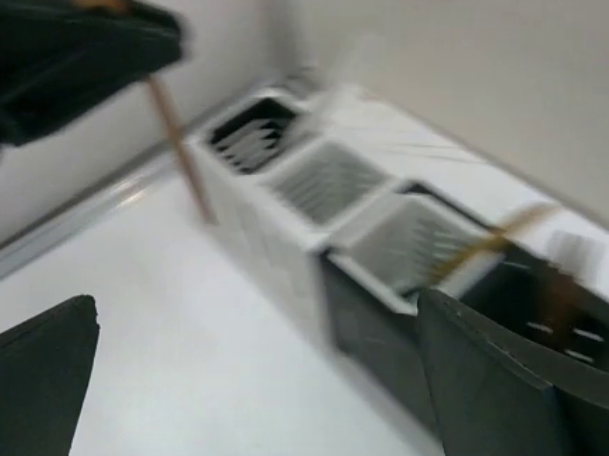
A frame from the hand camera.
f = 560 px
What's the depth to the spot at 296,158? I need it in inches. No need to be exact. about 18 in
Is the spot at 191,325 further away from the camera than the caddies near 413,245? yes
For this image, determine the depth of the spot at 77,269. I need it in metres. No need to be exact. about 0.59 m
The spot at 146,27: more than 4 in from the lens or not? yes
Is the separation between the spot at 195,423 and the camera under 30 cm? no
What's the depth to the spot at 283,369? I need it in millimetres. about 480 mm
